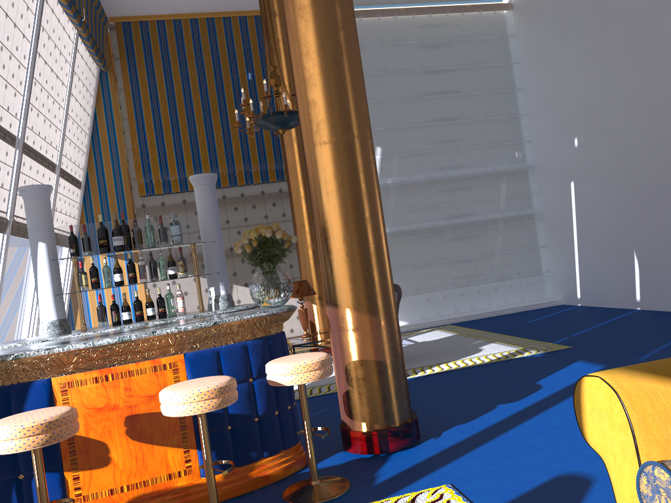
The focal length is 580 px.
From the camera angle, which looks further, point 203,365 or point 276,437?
point 276,437

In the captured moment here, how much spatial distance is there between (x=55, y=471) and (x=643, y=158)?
8.10 m

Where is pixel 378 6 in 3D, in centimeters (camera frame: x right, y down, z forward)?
(179, -1482, 3433)

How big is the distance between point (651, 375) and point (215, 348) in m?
2.45

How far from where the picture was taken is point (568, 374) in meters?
5.32

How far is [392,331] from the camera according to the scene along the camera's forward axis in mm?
3932

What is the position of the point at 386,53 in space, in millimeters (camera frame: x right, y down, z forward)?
(699, -3681, 10467)

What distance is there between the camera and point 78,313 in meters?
4.42

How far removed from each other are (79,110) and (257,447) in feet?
23.3

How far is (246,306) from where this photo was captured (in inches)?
187

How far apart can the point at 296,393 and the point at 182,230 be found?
230cm

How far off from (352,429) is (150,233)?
84.2 inches

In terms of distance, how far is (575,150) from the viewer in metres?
9.72

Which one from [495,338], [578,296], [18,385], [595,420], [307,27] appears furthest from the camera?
[578,296]

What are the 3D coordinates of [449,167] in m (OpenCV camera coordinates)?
(1.85, -1.65, 10.62)

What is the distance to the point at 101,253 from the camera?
4.39 m

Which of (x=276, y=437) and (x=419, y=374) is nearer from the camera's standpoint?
(x=276, y=437)

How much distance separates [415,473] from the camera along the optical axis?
135 inches

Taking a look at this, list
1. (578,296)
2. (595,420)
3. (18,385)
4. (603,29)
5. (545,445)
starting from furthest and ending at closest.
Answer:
(578,296) > (603,29) > (545,445) > (18,385) > (595,420)

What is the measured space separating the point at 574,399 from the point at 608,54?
8.15 m

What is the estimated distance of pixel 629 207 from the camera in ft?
28.3

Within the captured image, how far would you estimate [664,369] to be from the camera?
1.80m
